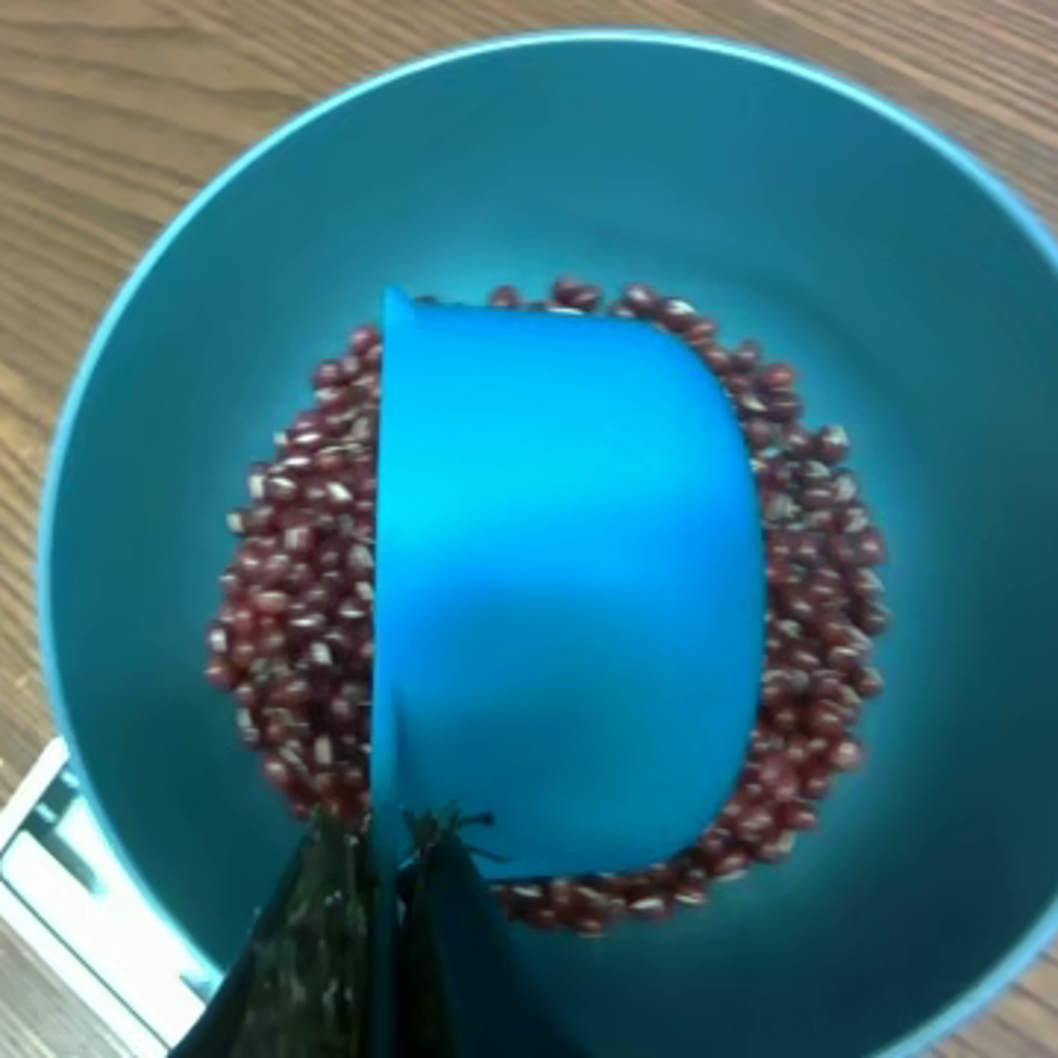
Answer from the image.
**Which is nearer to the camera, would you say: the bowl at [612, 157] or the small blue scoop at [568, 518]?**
the small blue scoop

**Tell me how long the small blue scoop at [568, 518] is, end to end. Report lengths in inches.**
about 2.8 inches

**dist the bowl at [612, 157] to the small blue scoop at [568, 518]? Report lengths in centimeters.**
about 10.1 centimeters

